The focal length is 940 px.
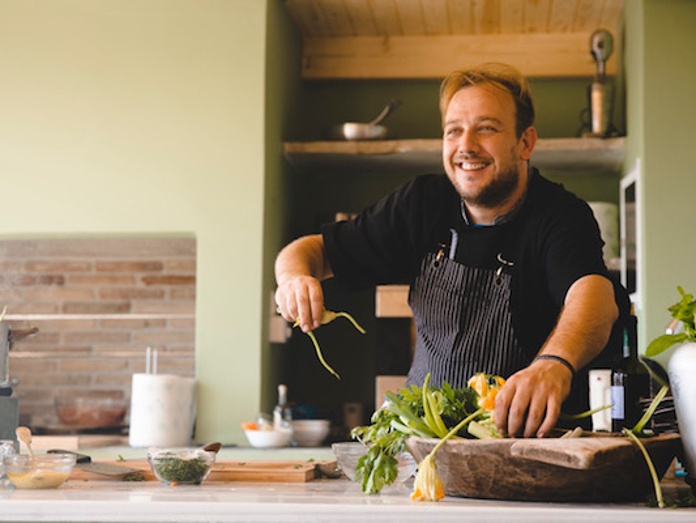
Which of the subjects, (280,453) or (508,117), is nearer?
(508,117)

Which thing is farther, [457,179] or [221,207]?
[221,207]

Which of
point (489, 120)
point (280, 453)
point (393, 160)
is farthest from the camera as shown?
point (393, 160)

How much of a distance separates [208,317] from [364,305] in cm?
92

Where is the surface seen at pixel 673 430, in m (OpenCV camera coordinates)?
(0.56, 0.29, 1.62)

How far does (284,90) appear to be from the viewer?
407cm

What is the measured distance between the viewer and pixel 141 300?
4.15 m

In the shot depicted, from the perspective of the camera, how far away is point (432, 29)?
14.1 feet

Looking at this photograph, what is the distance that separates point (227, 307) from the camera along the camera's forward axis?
3652 mm

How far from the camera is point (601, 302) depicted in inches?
69.4

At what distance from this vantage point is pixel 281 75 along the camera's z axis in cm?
403

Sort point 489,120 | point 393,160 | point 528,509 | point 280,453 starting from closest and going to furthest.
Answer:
1. point 528,509
2. point 489,120
3. point 280,453
4. point 393,160

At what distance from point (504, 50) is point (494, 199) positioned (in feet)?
7.63

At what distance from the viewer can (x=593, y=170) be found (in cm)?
422

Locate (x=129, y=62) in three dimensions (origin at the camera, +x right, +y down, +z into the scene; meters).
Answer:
(-0.87, -0.80, 3.78)

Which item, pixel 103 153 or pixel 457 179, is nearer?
pixel 457 179

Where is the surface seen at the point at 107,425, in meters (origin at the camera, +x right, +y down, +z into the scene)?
(-0.99, 0.68, 3.90)

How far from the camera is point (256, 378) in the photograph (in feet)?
11.9

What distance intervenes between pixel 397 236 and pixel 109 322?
2197 millimetres

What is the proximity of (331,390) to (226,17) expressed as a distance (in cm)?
173

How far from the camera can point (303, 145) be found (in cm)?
401

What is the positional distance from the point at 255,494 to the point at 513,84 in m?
1.19

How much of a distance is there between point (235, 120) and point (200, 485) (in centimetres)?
227
